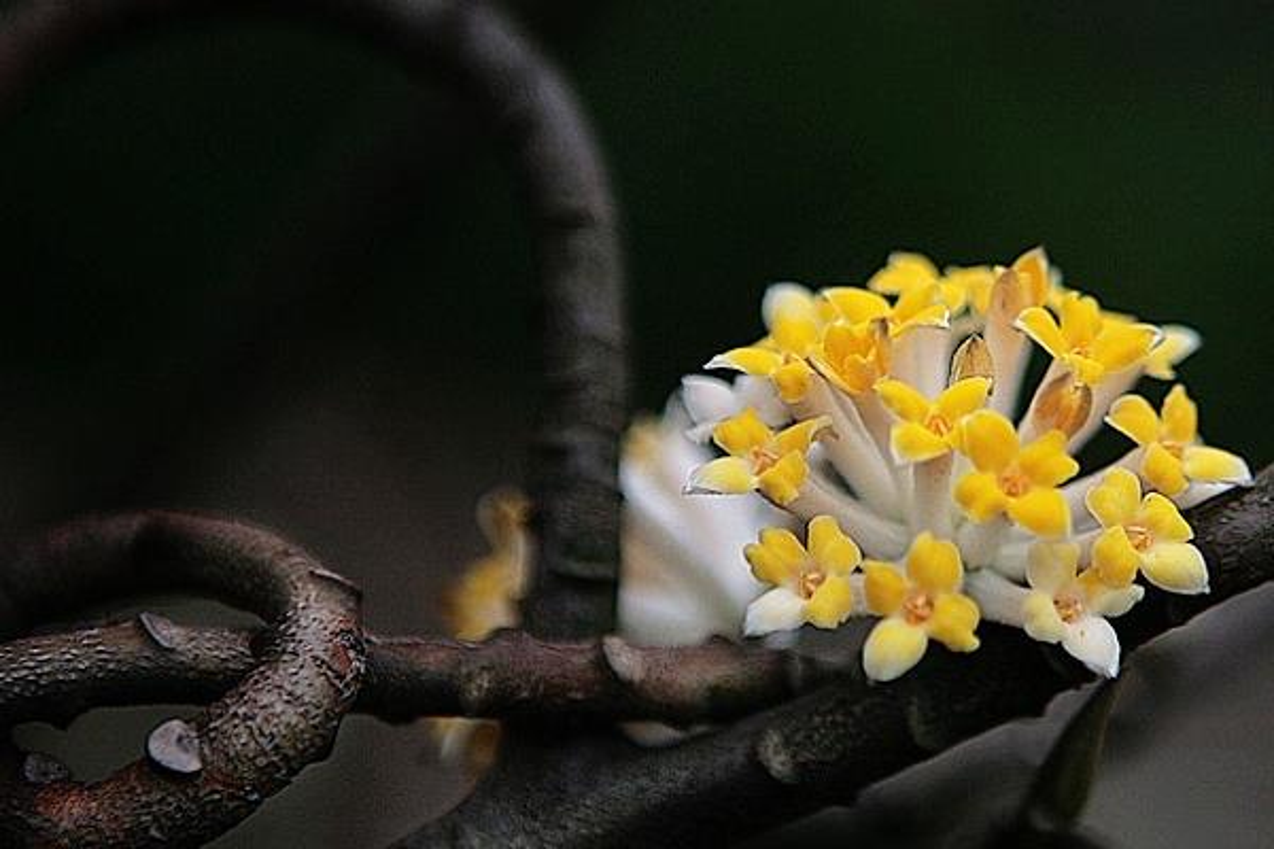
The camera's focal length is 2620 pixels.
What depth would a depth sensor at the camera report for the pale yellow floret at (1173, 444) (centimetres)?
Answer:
20.3
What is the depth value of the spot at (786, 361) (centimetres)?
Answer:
20.5
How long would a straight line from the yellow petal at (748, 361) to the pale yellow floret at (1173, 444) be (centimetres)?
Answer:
3.3
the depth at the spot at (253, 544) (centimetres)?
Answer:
19.9
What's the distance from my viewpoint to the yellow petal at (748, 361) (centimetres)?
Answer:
20.4
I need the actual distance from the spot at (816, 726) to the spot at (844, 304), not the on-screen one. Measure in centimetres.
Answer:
3.3
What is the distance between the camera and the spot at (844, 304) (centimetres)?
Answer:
20.7
